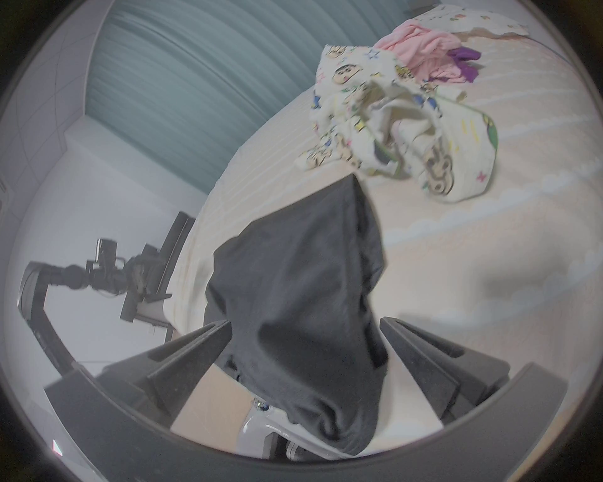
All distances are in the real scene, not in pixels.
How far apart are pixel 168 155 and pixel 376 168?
265.3cm

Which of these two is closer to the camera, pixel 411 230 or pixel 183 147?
pixel 411 230

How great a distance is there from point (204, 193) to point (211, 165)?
627 mm

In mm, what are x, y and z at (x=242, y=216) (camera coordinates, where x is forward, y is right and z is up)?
(392, -147, 64)

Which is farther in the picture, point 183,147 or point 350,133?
point 183,147

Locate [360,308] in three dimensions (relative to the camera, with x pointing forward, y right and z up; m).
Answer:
(0.119, 0.047, -0.053)

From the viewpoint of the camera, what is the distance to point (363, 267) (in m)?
0.132

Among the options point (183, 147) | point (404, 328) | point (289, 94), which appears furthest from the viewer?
point (183, 147)

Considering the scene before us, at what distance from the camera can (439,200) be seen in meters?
0.112

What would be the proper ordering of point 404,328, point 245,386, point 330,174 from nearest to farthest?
point 404,328
point 245,386
point 330,174

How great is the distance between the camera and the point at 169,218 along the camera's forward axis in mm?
1911

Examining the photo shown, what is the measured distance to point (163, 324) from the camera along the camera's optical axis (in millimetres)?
1665

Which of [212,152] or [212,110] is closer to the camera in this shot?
[212,110]

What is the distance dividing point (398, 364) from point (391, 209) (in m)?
0.133

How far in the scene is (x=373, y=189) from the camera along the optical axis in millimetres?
169

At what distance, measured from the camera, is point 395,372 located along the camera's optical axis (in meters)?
0.084

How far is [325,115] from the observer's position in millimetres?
227

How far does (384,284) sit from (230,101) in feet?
6.189

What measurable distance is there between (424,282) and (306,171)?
25.3cm

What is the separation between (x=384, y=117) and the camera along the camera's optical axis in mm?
124

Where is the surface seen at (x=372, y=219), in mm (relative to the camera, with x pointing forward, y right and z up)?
(148, 68, 21)

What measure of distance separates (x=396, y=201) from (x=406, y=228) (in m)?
0.033

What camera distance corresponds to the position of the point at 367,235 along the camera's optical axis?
14.4 centimetres
